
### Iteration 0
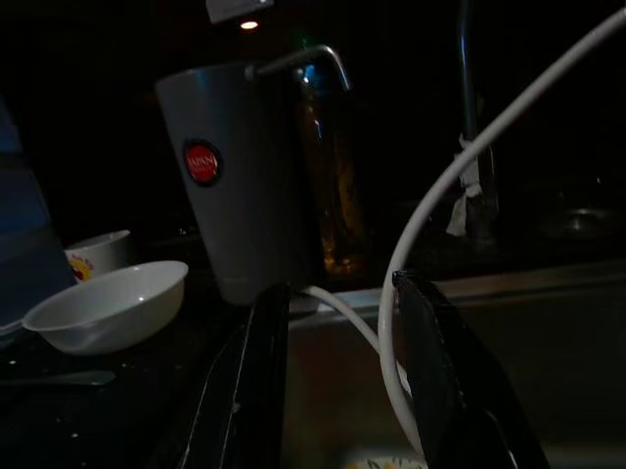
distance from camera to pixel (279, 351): 0.075 m

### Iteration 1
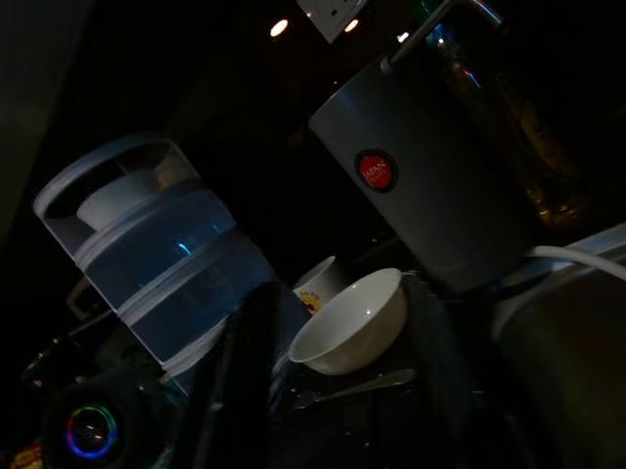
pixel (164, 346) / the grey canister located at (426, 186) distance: 0.470 m

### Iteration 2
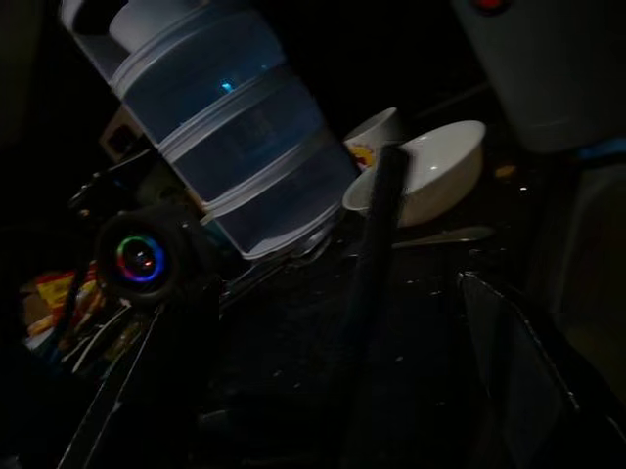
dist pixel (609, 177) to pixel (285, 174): 0.359 m
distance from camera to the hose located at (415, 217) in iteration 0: 0.314 m
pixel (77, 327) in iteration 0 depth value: 0.344 m
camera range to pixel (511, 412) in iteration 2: 0.076 m
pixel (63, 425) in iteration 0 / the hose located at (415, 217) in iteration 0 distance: 0.309 m
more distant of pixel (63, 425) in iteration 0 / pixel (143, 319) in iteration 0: Pixel (143, 319) in iteration 0
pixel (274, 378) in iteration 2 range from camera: 0.321 m
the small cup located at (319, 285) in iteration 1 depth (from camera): 0.591 m
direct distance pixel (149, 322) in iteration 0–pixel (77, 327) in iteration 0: 0.060 m
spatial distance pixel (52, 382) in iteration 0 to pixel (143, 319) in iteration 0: 0.090 m
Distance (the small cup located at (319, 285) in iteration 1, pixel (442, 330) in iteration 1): 0.513 m
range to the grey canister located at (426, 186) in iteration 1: 0.389 m
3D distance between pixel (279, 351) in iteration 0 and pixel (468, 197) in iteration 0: 0.387 m
